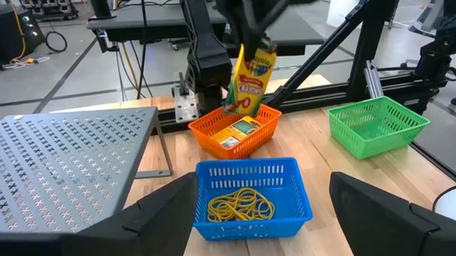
Along where the gripper points, the separation between its tips and the yellow-orange printed box seen at (x=249, y=75) is 29.1 centimeters.
The alignment correction needed for the yellow-orange printed box seen at (x=249, y=75) in the gripper's own frame is 0.2 centimeters to the left and 1.7 centimeters up.
